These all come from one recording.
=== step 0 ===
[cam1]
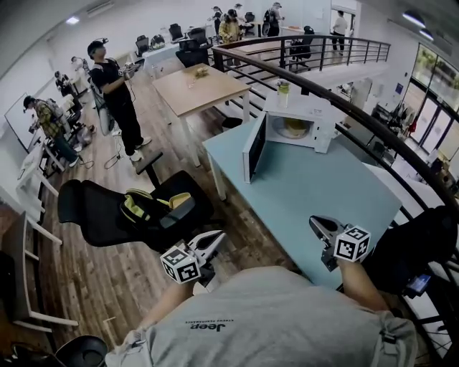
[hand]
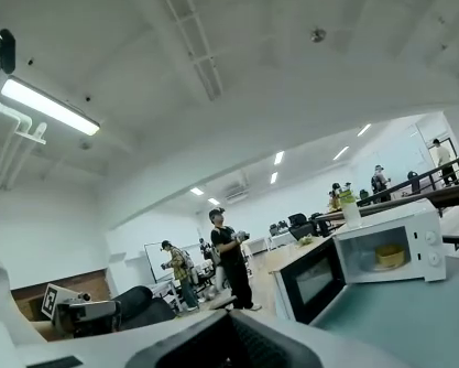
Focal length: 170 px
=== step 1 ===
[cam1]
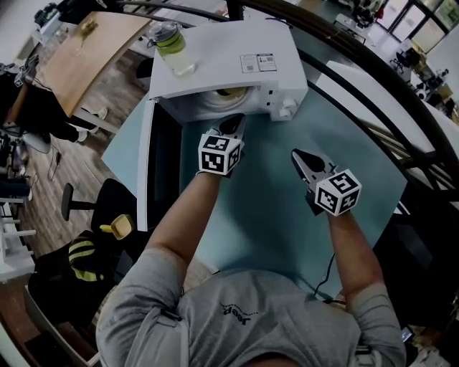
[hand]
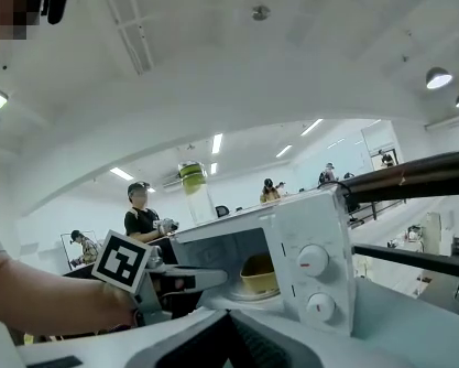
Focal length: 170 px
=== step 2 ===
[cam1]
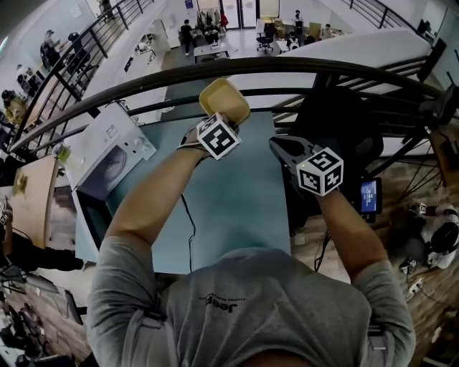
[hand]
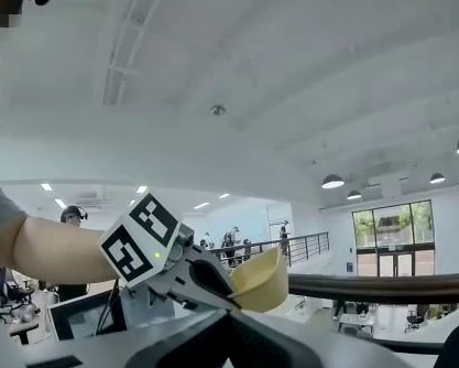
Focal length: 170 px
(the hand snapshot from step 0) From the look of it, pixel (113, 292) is 2.20 meters from the camera.
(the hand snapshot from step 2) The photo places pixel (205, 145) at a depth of 3.27 meters.
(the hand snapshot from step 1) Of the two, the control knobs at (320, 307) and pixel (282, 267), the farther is pixel (282, 267).
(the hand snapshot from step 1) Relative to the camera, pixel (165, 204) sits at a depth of 5.47 meters.
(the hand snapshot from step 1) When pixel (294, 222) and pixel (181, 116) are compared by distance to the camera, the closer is pixel (294, 222).
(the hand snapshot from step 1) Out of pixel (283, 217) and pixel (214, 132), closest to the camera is pixel (283, 217).
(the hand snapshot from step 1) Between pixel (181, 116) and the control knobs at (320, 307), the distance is 2.43 meters.
